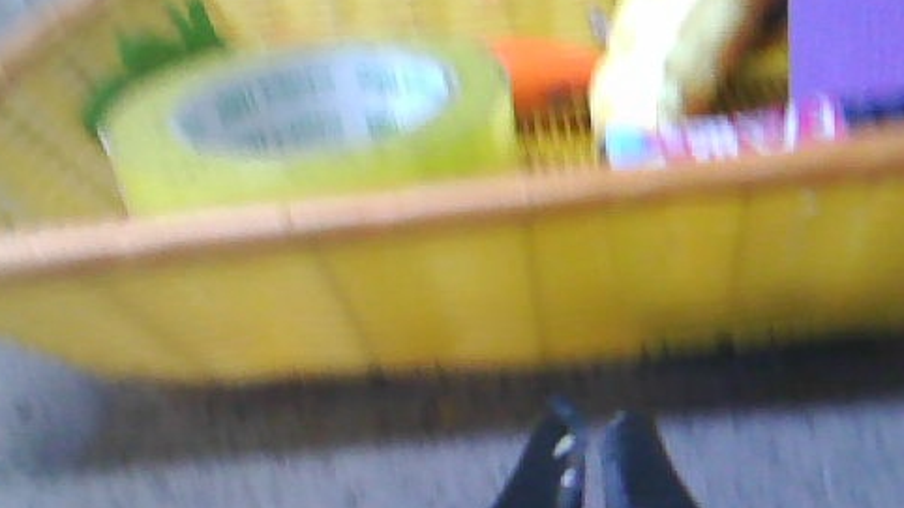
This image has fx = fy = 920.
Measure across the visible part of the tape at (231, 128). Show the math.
Real span ≈ 10.8 cm
Opposite edges: (103, 141), (511, 102)
Span in pixels = √((511 - 103)² + (141 - 102)²) = 410 px
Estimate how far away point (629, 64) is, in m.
0.324
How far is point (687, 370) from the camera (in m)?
0.240
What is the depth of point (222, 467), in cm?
22.1
